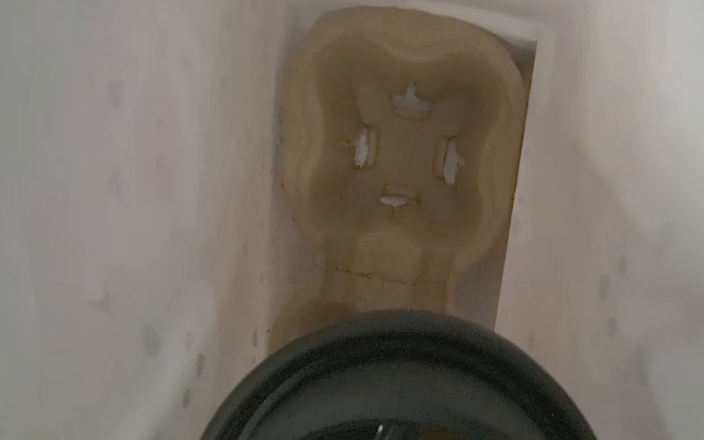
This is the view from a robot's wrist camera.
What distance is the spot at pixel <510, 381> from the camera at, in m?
0.090 m from the camera.
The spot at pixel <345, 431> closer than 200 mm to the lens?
yes
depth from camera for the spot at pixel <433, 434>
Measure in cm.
I'd say 8.4 cm.
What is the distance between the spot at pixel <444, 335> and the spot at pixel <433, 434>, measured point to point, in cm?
It's about 1.6 cm.
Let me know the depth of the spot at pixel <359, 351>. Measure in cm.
Looks like 9.2 cm.
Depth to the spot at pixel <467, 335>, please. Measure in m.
It's roughly 0.090 m from the lens.
